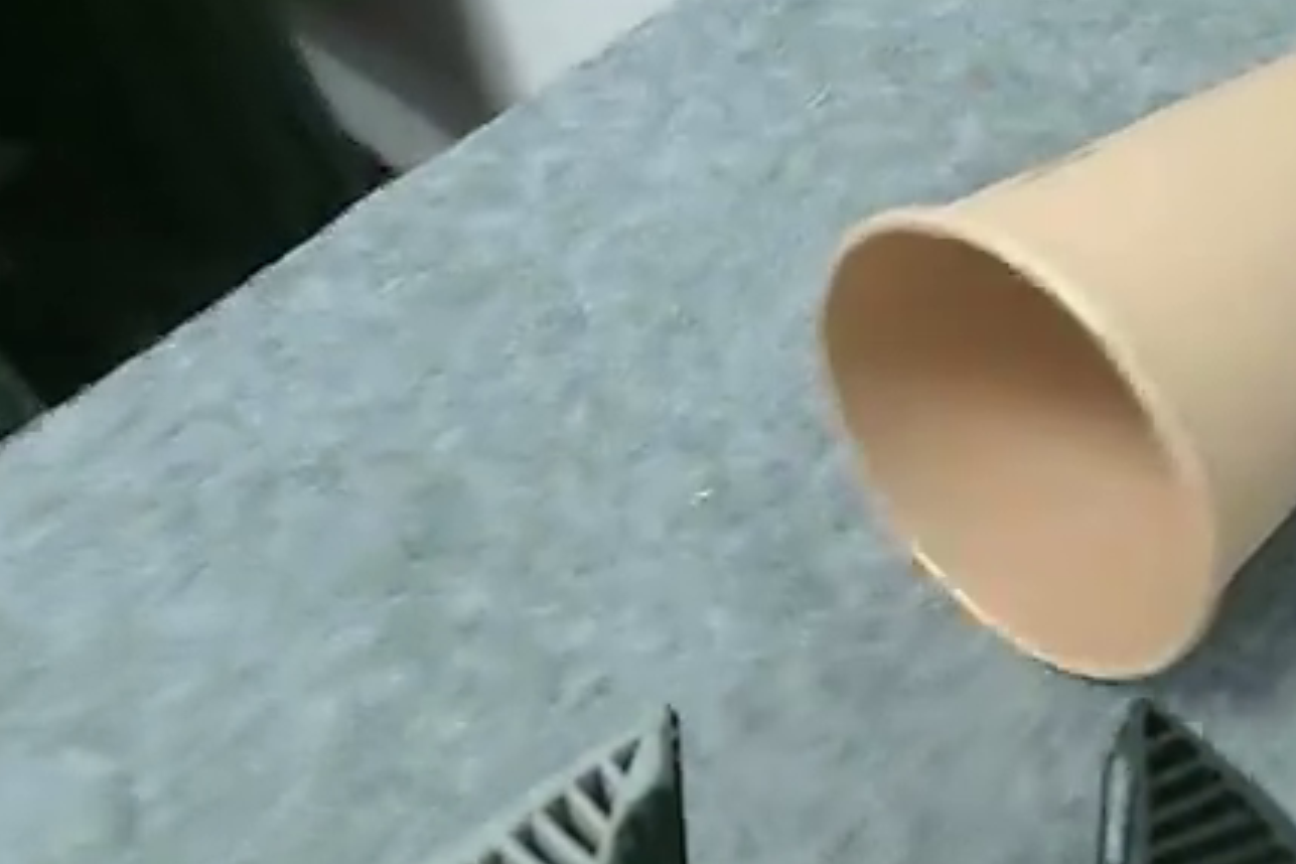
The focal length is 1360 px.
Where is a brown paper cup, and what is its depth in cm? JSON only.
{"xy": [1101, 406], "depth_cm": 20.3}
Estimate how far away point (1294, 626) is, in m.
0.203
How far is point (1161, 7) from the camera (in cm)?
29.6
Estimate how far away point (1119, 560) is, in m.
0.192
